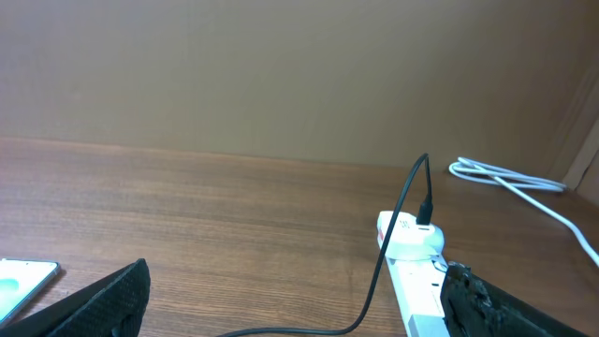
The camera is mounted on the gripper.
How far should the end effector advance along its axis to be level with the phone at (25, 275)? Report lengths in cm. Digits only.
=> 16.1
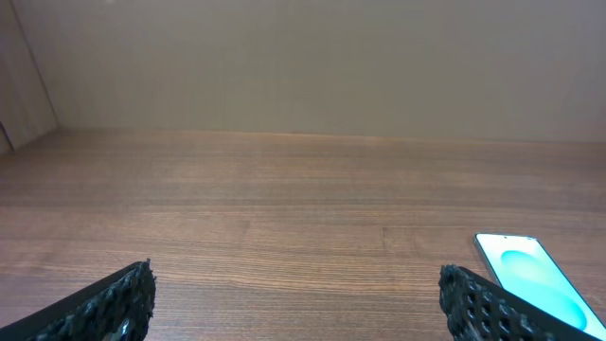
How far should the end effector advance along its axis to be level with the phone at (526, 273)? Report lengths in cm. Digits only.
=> 16.4
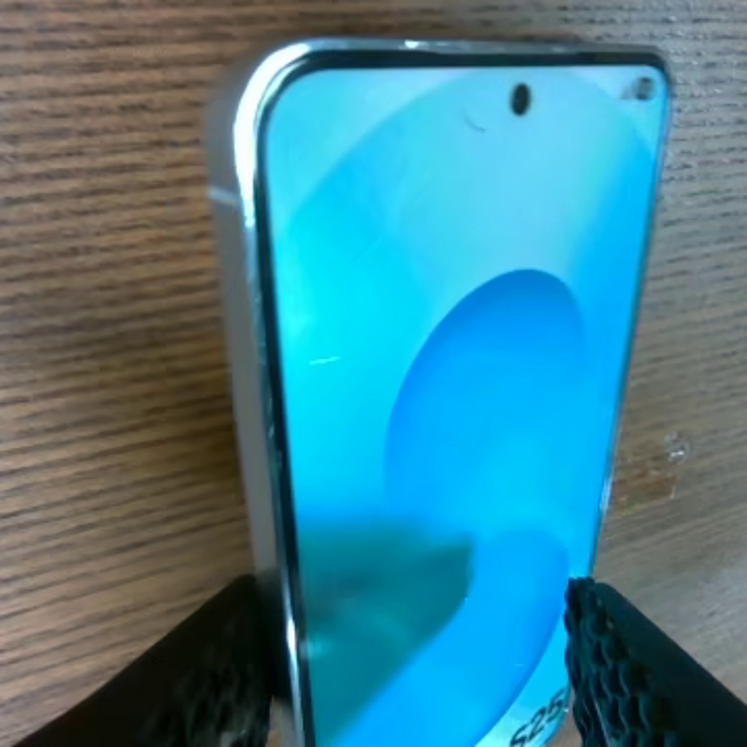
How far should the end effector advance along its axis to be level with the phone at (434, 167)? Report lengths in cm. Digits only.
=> 0.9
